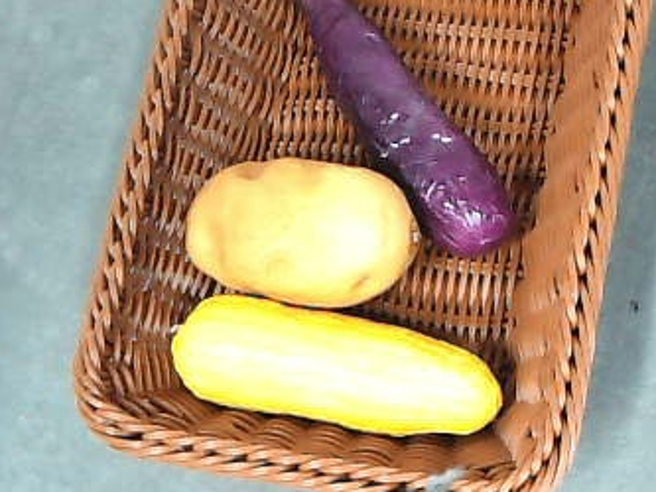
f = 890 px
Input: Putting the potato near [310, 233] into the spot the purple eggplant currently occupies means moving it which way in the image, left or right?
Output: right
Input: A vertical line sweeps across the photo from left to right. Which does it reach last, the potato or the purple eggplant?
Output: the purple eggplant
